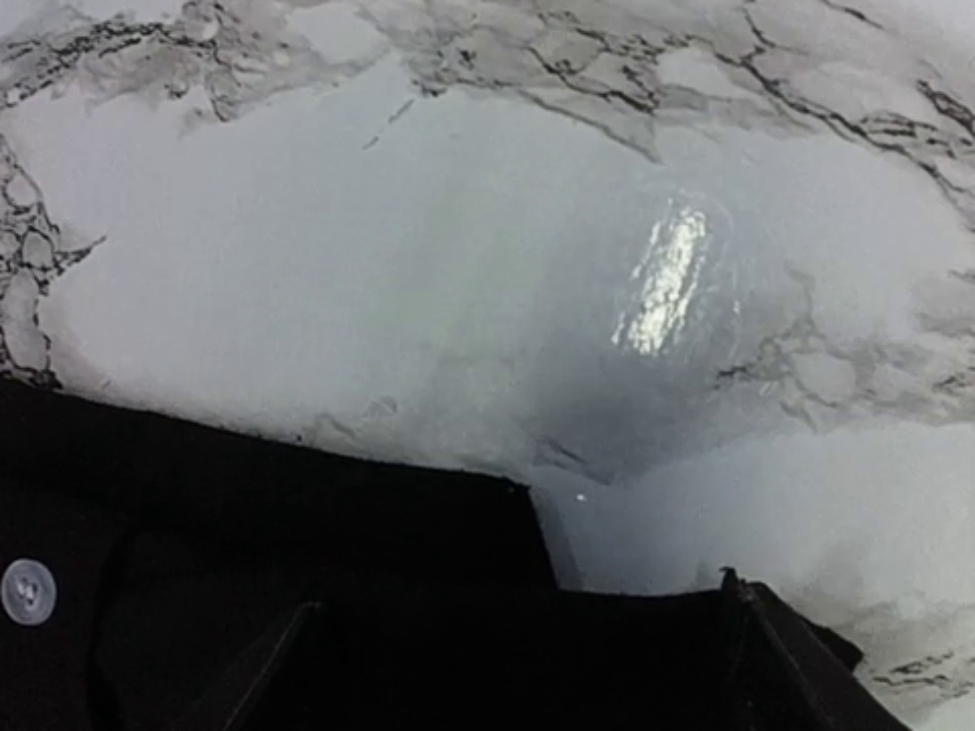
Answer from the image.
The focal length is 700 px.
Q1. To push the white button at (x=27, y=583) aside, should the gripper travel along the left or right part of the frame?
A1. left

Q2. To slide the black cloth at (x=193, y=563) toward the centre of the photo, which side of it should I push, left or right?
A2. left

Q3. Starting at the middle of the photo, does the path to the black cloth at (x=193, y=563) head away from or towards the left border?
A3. towards

